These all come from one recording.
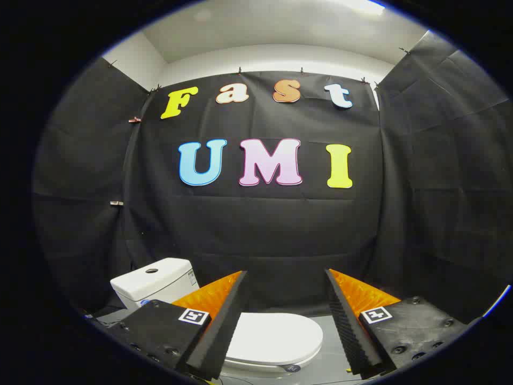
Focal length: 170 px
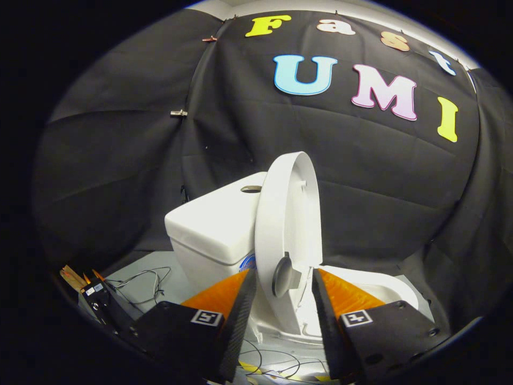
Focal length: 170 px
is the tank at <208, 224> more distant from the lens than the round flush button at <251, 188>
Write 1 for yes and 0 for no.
0
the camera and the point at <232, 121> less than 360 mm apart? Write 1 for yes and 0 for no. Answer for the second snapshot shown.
0
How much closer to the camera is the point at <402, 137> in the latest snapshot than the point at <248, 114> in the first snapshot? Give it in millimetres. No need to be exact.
479 mm
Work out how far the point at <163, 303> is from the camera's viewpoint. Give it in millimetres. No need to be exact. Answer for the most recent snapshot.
approx. 71 mm
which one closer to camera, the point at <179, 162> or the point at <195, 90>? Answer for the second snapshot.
the point at <195, 90>
